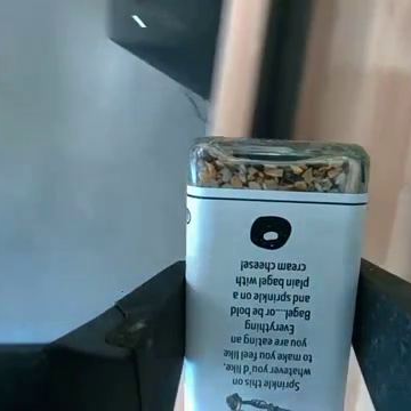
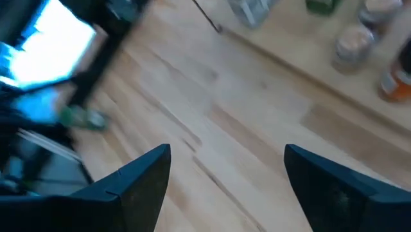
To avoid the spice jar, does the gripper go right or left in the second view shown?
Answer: left
